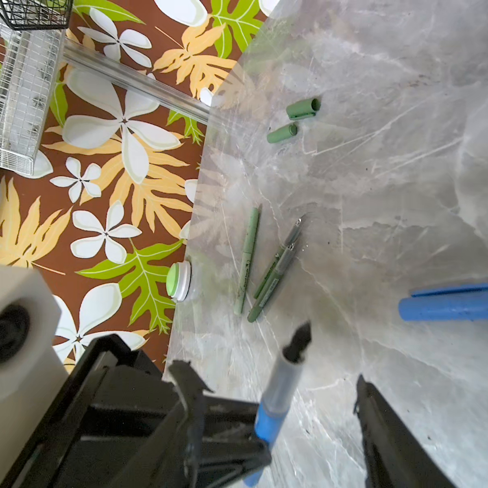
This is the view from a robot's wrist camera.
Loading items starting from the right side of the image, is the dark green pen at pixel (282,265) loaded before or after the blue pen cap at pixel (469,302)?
after

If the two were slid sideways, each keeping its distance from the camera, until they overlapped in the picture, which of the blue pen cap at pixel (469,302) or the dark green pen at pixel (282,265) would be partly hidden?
the dark green pen

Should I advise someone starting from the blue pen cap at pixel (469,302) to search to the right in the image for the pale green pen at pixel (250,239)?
no

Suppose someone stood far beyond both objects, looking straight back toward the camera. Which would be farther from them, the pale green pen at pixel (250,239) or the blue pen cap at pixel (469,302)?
the blue pen cap

